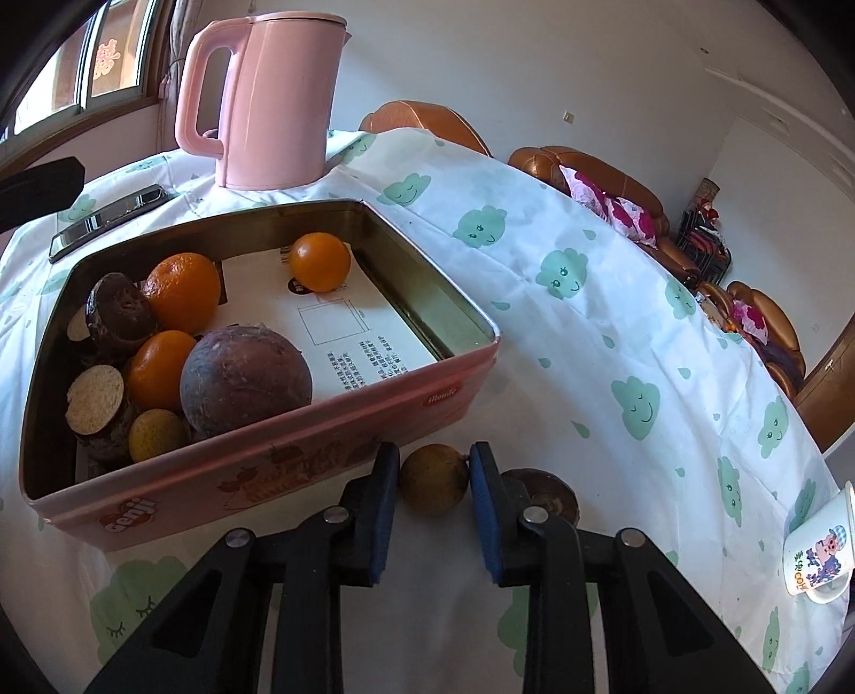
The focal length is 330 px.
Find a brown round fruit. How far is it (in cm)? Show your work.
Location: (434, 473)
Opposite edges: (403, 463), (464, 494)
Apparent size = √((464 - 403)² + (494 - 463)²) = 68 px
Physical size ≈ 2.5 cm
Distance = focal length × physical size / apparent size = 330 × 2.5 / 68 = 12.1 cm
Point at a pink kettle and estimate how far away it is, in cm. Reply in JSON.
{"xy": [268, 143], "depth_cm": 25.5}
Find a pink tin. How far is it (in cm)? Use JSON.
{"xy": [215, 478], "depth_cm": 7.9}
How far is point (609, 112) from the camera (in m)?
1.95
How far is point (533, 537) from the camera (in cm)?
7.0
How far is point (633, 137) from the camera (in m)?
2.15
